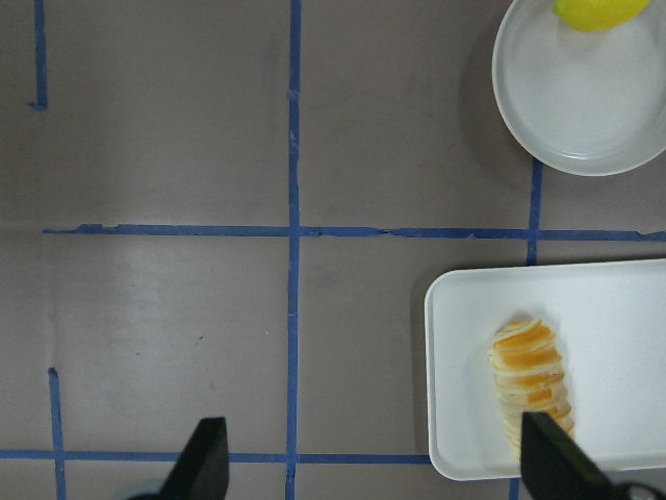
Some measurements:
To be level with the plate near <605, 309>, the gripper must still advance 0.325 m.
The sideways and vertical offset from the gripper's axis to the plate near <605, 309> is 0.261 m to the right and 0.033 m down.
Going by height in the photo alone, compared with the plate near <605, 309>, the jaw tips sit lower.
